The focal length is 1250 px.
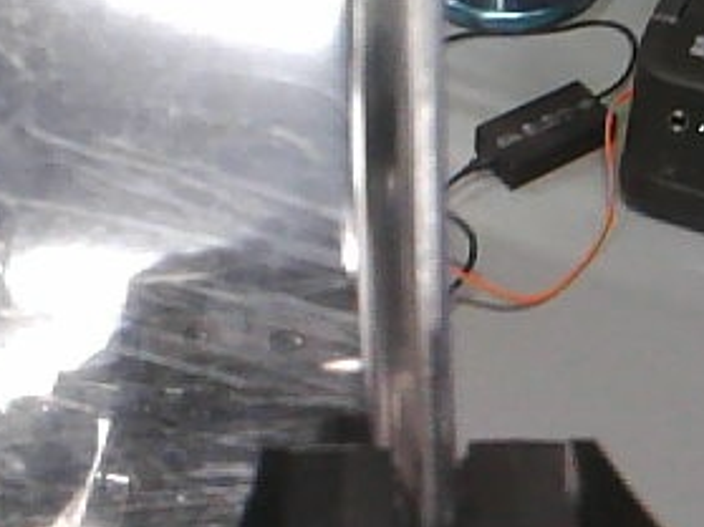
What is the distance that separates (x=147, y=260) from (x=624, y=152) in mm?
1326

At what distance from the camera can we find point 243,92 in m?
0.158

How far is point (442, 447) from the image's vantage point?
0.119 metres

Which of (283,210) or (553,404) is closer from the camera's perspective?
(283,210)

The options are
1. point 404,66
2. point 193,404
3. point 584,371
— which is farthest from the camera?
point 584,371

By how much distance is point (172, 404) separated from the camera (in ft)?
0.563

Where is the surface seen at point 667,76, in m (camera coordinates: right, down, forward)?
(0.327, -0.194, 1.274)

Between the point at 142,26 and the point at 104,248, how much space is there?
0.105 ft

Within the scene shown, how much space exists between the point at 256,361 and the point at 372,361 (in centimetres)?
3.9

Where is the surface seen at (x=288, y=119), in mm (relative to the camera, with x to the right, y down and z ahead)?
(-8, -18, 157)

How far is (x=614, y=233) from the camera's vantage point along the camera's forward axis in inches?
56.00

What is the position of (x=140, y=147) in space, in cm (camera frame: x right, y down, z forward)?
(-2.9, -1.6, 17.0)

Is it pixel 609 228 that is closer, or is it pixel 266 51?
pixel 266 51

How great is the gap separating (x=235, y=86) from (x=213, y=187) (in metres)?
0.014

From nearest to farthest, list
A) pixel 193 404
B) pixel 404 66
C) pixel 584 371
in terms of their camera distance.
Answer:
pixel 404 66
pixel 193 404
pixel 584 371

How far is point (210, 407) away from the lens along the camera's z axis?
16.9 cm

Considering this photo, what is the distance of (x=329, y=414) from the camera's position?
158 millimetres

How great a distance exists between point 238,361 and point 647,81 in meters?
1.211

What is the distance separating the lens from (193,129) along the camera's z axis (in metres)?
0.164

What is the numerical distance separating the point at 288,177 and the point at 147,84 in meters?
0.025

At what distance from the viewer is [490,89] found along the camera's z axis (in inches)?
65.27

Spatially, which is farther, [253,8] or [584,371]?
[584,371]

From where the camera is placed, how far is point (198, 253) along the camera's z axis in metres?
0.167
